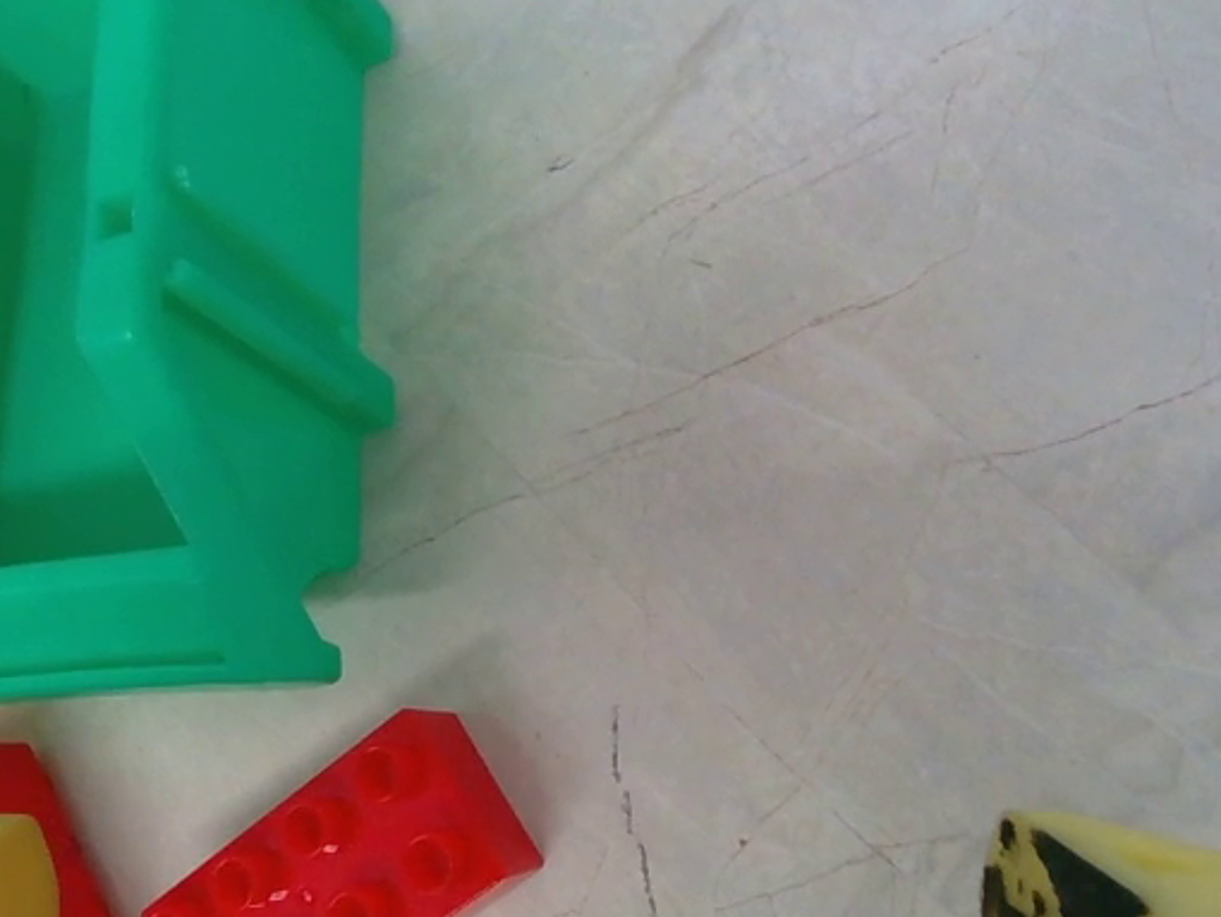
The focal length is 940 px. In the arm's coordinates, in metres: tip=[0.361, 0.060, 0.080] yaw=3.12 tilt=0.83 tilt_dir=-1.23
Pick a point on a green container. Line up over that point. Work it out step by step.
Green container: pixel (63, 391)
Going straight down, the gripper lands at: (665, 837)
Error right in the picture ≈ -0.143 m
Error up in the picture ≈ 0.104 m
Picture right, in the arm's axes = (cos(yaw), sin(yaw)) = (cos(3.12), sin(3.12)) = (-1.000, 0.022)
Picture up, in the arm's axes = (-sin(yaw), cos(yaw)) = (-0.022, -1.000)
Move = error right × picture right + error up × picture up = -0.143 × (-1.000, 0.022) + 0.104 × (-0.022, -1.000) = (0.141, -0.107) m
New position = tip + move = (0.361, 0.060) + (0.141, -0.107) = (0.502, -0.047) m
Distance to move = √(0.141² + (-0.107)²) = 0.177 m
Lined up before the move (within 0.02 m)? 0.177 ≥ 0.02, so no
